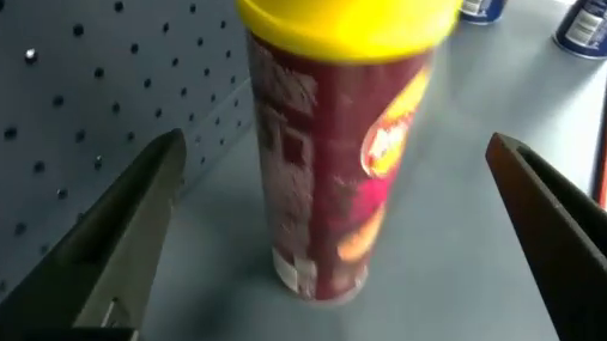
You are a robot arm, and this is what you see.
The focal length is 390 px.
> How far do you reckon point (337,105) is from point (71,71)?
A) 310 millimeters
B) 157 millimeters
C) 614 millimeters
B
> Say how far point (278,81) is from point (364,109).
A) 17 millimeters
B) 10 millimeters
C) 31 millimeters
C
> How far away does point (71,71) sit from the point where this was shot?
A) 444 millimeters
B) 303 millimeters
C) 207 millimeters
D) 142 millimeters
C
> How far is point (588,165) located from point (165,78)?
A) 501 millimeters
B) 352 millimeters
B
